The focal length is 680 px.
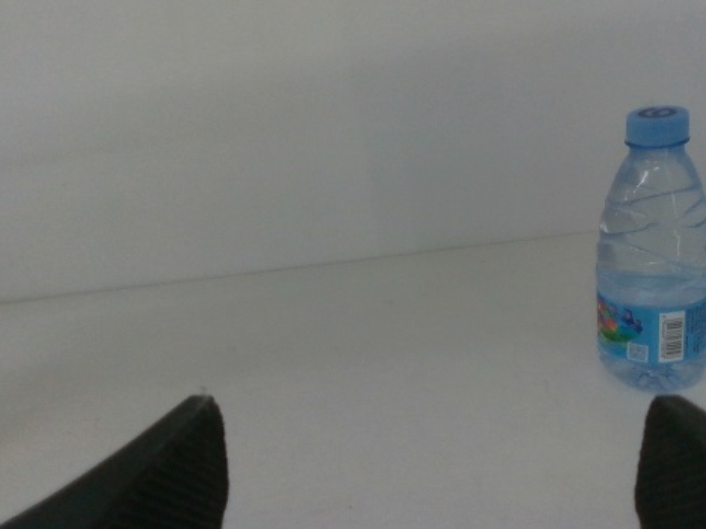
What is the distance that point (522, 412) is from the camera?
409mm

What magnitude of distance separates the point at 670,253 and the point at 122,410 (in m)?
0.37

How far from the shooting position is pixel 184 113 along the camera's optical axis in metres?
0.62

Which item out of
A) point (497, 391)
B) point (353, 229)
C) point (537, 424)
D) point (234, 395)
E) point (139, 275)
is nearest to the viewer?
point (537, 424)

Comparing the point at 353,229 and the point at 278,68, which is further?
the point at 353,229

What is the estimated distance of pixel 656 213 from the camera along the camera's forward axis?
0.36 metres

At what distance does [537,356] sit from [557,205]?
210mm

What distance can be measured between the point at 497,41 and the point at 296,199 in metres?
0.23

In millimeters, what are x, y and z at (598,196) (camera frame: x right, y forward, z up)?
(225, 616, 62)

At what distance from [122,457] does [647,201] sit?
1.100 ft

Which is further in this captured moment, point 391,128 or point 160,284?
point 160,284

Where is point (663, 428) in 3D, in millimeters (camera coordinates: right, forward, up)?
(49, 105, -26)

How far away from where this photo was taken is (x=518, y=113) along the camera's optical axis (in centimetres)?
59.0

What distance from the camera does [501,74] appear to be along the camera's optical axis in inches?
22.71

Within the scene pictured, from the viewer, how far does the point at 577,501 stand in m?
0.34

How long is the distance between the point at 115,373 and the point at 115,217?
0.19m

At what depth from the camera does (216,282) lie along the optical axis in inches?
26.01

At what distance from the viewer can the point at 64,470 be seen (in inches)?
17.07

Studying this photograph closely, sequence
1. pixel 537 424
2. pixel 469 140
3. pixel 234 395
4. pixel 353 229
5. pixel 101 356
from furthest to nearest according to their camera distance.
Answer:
pixel 353 229 → pixel 469 140 → pixel 101 356 → pixel 234 395 → pixel 537 424

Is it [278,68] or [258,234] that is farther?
[258,234]

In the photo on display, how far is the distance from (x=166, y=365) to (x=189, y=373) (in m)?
0.03

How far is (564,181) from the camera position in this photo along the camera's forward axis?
2.011 ft

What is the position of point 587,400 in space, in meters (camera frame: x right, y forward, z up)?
(0.144, 0.411, -0.083)
